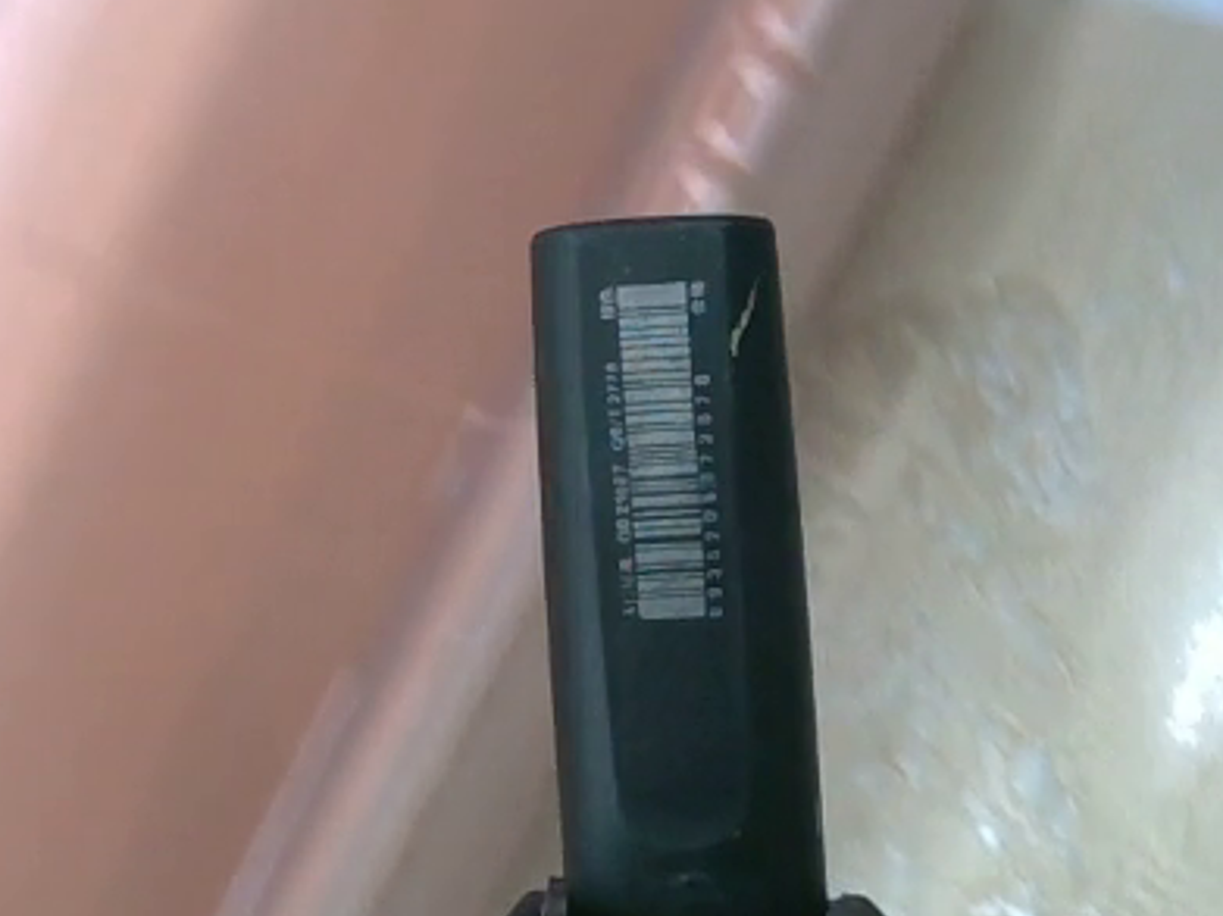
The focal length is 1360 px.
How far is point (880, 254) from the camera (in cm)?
33.0
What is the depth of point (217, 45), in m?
0.16
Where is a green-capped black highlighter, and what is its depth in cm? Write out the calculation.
Pixel: (677, 598)
Endpoints: (558, 732), (811, 716)
Size in the image = sqrt((811 - 558)**2 + (732 - 716)**2) = 254 px
Actual size ~ 2.4 cm
Distance from the camera = focal length * actual size / size in the image = 1360 * 2.4 / 254 = 12.9 cm
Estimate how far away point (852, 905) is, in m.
0.14
